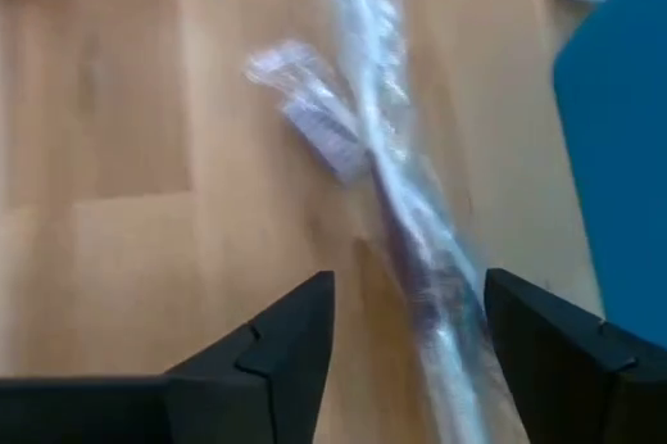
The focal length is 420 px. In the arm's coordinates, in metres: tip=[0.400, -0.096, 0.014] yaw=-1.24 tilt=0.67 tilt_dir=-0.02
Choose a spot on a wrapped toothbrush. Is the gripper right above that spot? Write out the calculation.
Wrapped toothbrush: at (400, 226)
Spot straight below the gripper: (395, 290)
Offset right in the picture ≈ 0.001 m
Offset up in the picture ≈ 0.020 m
Picture right, in the arm's axes = (cos(yaw), sin(yaw)) = (cos(-1.24), sin(-1.24)) = (0.325, -0.946)
Picture up, in the arm's axes = (-sin(yaw), cos(yaw)) = (0.946, 0.325)
Move = offset right × picture right + offset up × picture up = 0.001 × (0.325, -0.946) + 0.020 × (0.946, 0.325) = (0.019, 0.006) m
Target = tip + move = (0.400, -0.096) + (0.019, 0.006) = (0.419, -0.090) m
Distance to move = √(0.019² + 0.006²) = 0.01992 m
Lined up (within 0.02 m)? 0.01992 < 0.02, so yes
